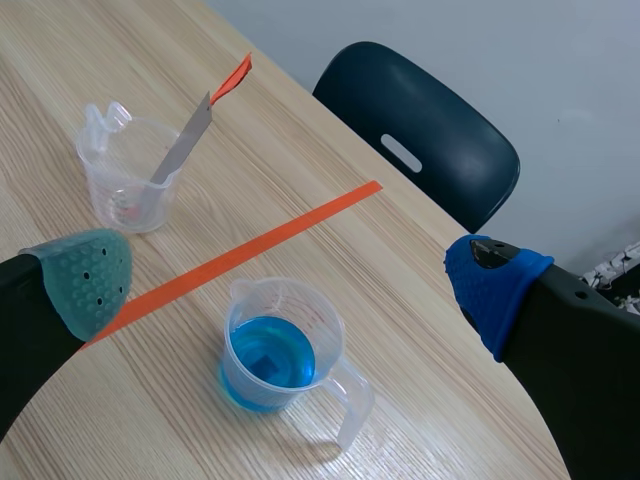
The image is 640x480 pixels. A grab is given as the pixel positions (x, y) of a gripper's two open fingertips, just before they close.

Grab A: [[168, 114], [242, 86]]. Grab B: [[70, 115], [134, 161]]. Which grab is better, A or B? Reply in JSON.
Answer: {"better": "B", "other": "off_balance"}

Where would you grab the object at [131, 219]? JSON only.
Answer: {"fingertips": [[163, 74], [252, 95]]}

